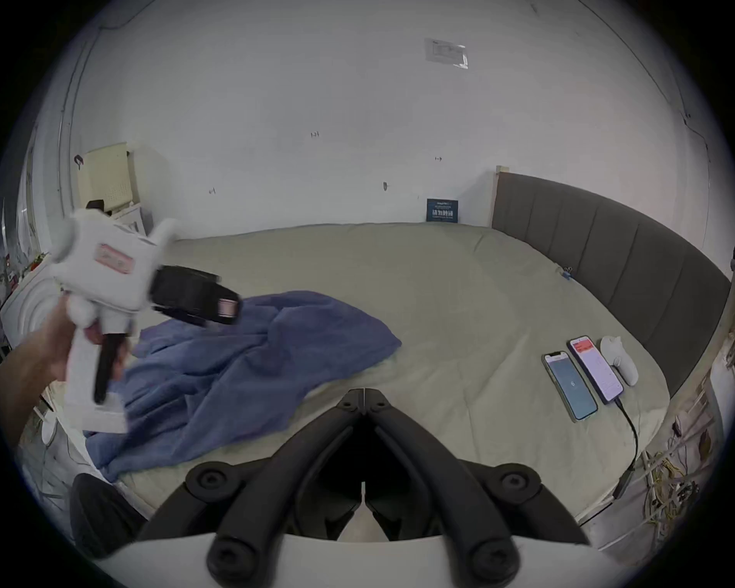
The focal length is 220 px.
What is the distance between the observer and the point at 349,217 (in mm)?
1087

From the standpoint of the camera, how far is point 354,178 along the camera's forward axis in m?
0.98

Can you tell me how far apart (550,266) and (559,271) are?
0.04 meters

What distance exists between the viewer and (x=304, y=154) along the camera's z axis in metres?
0.91

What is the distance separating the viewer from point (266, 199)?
1010 millimetres

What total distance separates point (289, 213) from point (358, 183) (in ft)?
1.29

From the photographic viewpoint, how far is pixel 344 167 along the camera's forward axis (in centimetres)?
95.2

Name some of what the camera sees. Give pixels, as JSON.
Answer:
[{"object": "shirt", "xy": [244, 367]}, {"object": "grey padded headboard", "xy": [598, 247]}]

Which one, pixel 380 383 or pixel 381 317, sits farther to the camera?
pixel 381 317

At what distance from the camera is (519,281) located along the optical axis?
0.50 metres

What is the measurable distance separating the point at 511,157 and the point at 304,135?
1106mm

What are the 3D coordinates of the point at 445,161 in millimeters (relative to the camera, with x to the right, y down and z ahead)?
(396, -673, 936)

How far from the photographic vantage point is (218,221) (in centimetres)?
104.7

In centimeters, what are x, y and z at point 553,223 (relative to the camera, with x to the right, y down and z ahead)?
(64.8, -24.6, 55.9)

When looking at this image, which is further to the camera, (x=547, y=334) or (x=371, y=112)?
(x=371, y=112)

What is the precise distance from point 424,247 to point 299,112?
883 millimetres

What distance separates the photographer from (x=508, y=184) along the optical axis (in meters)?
0.81

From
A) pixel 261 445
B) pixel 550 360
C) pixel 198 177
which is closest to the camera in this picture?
pixel 261 445
